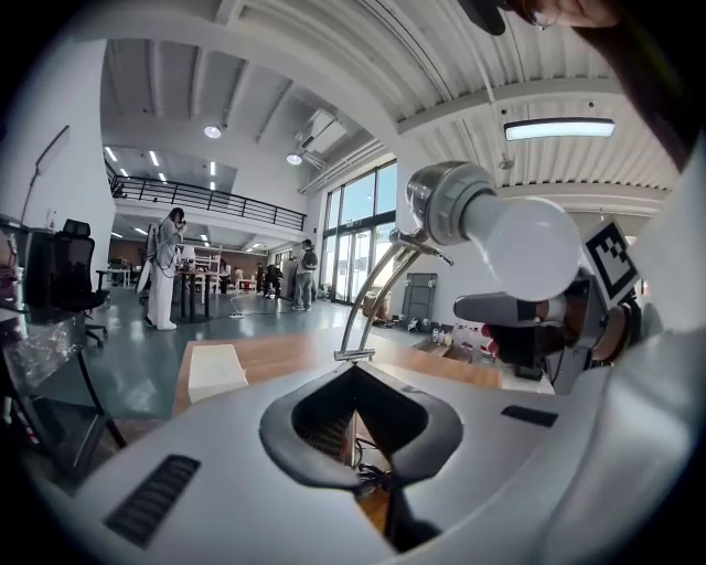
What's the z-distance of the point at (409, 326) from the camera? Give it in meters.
3.0
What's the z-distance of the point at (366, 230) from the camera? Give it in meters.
4.8
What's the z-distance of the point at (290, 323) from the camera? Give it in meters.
2.7
